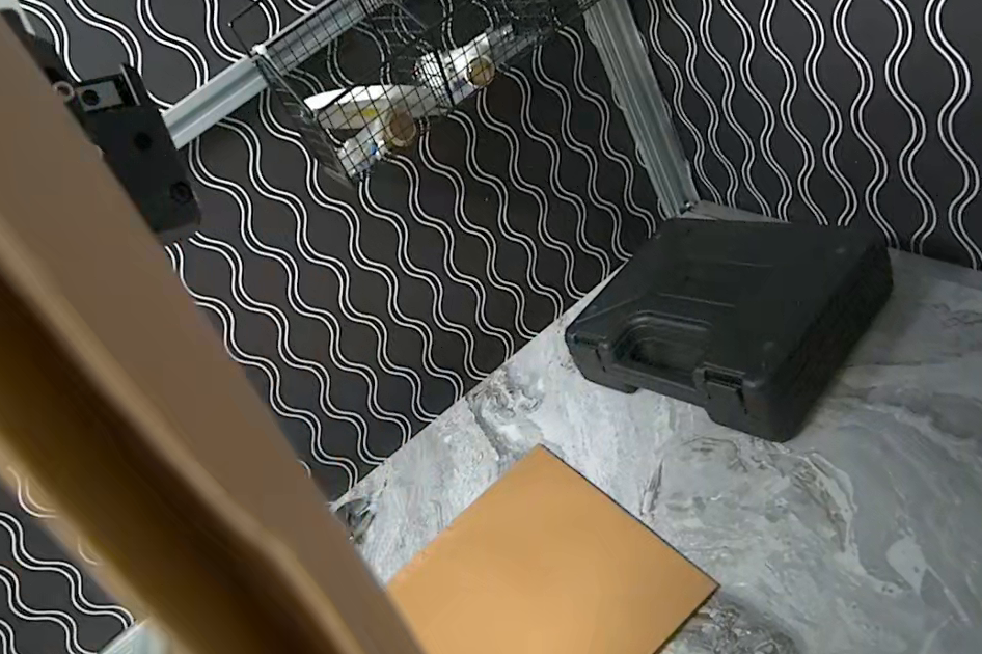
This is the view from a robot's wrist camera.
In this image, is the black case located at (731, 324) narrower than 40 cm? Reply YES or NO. YES
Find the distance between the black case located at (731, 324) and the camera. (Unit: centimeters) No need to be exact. Around 58 cm
